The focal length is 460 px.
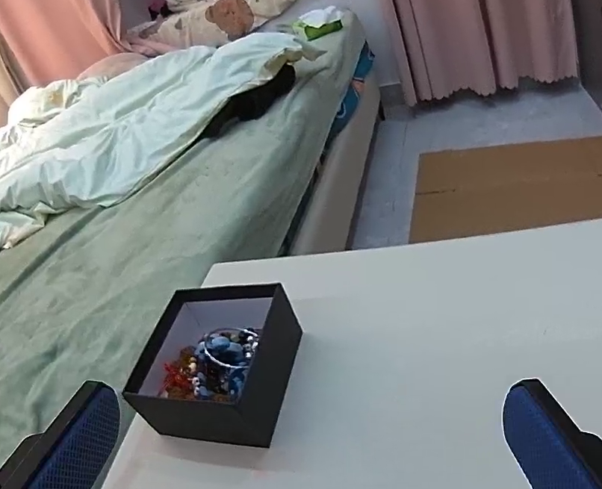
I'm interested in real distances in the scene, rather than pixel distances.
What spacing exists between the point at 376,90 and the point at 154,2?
1.476 metres

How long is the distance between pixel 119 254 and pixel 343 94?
788 mm

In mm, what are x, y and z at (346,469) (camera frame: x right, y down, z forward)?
(30, 148, 278)

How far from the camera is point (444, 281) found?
0.382 m

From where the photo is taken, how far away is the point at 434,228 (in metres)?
1.151

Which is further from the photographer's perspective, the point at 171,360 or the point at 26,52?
the point at 26,52

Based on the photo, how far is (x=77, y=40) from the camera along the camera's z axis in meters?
1.912

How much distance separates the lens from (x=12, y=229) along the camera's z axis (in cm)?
88.0

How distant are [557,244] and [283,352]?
0.255m

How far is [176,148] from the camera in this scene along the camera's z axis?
2.768 feet

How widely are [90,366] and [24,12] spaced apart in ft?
7.388

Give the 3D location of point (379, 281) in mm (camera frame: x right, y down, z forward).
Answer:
(71, 33, 412)

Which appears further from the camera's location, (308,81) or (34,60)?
(34,60)

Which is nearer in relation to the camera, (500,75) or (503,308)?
(503,308)

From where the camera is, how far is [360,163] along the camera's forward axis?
1.258 metres

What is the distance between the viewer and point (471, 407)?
28.1 cm

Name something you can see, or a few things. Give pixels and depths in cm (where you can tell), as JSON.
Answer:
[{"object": "black box", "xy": [228, 399]}, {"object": "bed", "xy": [124, 294], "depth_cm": 53.3}, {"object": "jewelry", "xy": [221, 357], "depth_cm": 34.5}]

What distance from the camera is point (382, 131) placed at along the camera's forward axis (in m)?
1.696
